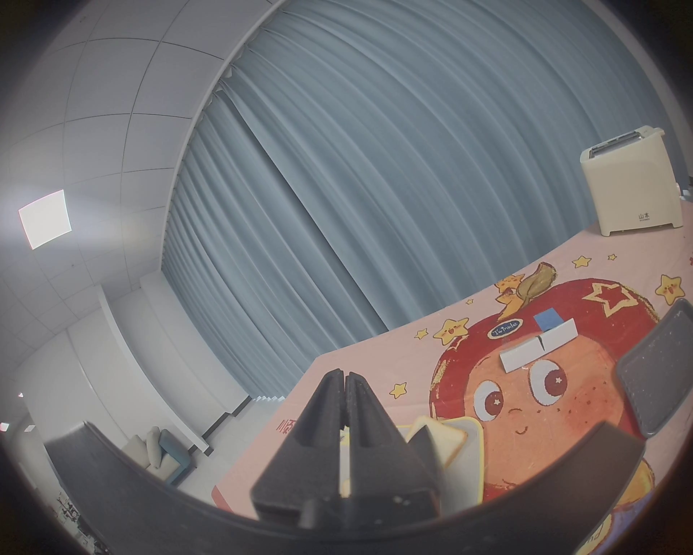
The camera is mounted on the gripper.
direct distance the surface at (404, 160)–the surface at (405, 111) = 9.6 inches
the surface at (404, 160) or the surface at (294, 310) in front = the surface at (404, 160)
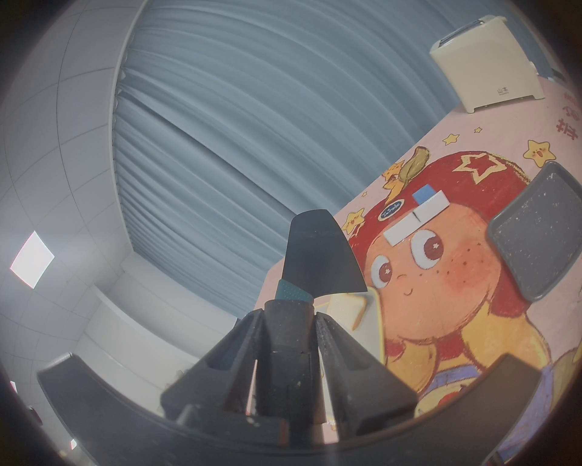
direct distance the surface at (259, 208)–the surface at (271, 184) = 9.1 inches
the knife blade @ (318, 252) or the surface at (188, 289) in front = the knife blade @ (318, 252)
